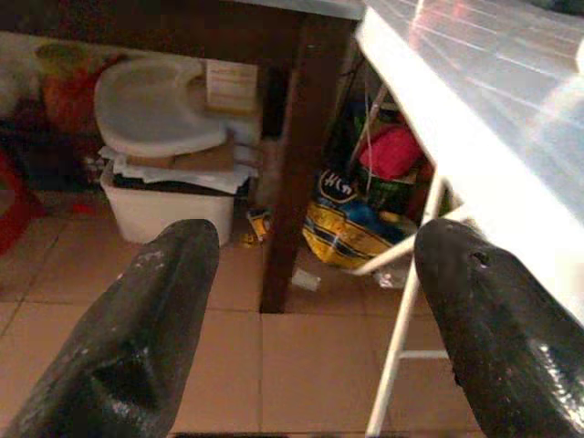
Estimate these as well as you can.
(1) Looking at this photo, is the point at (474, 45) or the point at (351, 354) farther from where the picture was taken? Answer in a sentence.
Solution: Of the point at (474, 45) and the point at (351, 354), the one farther from the camera is the point at (351, 354).
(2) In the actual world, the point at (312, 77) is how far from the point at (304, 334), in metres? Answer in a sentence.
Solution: The vector from the point at (312, 77) to the point at (304, 334) has a length of 0.587 m.
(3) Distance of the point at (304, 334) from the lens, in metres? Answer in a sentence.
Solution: From the lens, the point at (304, 334) is about 0.854 m away.
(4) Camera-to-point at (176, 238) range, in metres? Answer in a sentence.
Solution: The point at (176, 238) appears at a camera distance of 0.082 m.
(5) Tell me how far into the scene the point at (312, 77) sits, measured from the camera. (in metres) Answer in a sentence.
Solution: Measured from the camera, the point at (312, 77) is 0.474 m away.
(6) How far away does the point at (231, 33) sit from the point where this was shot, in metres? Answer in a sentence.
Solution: Seen from the camera, the point at (231, 33) lies at a depth of 0.436 m.
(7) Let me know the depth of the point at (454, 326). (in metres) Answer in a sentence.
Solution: The point at (454, 326) lies at roughly 0.077 m from the camera.
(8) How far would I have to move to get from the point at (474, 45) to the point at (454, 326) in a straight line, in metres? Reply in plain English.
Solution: Straight-line distance, the point at (474, 45) to the point at (454, 326): 0.363 m.
